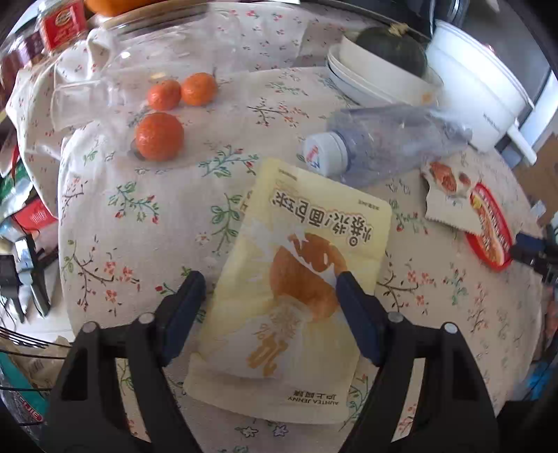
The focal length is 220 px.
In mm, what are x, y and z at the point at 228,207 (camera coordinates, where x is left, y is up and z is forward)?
(27, 8, 142)

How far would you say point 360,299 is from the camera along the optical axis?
8.6 centimetres

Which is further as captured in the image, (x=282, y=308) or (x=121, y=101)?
(x=121, y=101)

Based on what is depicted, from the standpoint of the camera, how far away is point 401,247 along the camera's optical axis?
0.463 ft

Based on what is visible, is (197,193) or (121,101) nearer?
(197,193)

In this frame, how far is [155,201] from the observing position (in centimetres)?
13.8

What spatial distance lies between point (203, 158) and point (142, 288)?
108 millimetres

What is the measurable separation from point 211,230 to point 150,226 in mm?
44

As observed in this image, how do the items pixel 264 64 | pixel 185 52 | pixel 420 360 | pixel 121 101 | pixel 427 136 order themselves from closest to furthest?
pixel 420 360 → pixel 427 136 → pixel 121 101 → pixel 185 52 → pixel 264 64

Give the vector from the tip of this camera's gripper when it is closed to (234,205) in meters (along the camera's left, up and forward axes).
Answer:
(0.024, 0.044, 0.013)

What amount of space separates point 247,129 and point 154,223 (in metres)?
0.115

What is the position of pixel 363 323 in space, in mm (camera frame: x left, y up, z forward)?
(-39, -44, 76)

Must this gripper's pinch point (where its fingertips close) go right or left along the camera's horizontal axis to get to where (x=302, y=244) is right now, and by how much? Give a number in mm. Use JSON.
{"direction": "right", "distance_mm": 19}

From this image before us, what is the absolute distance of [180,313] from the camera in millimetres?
78

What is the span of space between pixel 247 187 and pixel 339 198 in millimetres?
64

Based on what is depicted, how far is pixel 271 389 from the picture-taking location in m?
0.092

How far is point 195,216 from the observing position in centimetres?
13.7

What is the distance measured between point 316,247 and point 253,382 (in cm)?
8.6

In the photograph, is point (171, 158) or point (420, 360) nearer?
point (420, 360)

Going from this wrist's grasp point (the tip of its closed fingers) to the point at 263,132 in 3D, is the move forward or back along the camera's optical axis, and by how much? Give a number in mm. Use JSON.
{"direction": "forward", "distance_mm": 52}

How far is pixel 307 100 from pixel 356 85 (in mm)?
62

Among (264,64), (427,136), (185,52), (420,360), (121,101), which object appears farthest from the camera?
(264,64)

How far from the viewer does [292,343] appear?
0.102m

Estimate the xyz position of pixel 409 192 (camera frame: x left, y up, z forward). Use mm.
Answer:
(-131, 25, 169)

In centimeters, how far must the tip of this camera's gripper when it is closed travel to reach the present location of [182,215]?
6.9

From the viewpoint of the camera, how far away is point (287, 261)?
0.112 metres

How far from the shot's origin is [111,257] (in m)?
0.116
